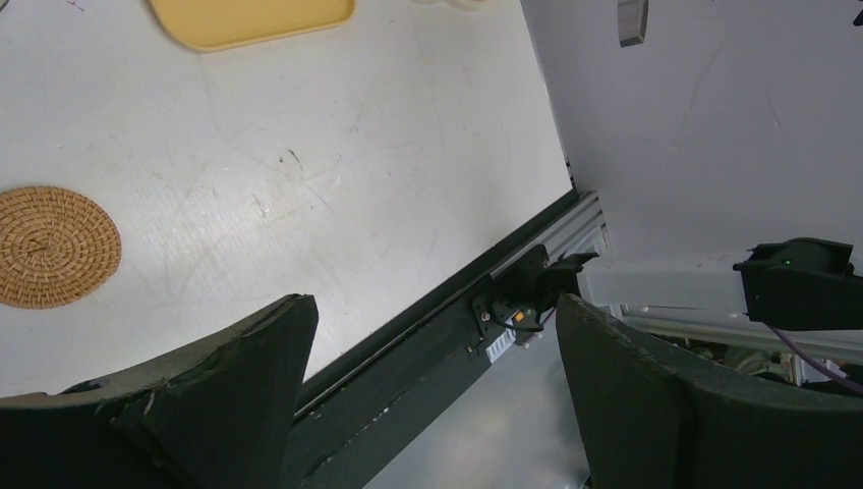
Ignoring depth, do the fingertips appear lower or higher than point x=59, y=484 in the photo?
Higher

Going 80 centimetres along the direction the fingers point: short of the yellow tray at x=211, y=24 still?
No

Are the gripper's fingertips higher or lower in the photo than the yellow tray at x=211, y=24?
Lower

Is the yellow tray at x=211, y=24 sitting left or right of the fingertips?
Left

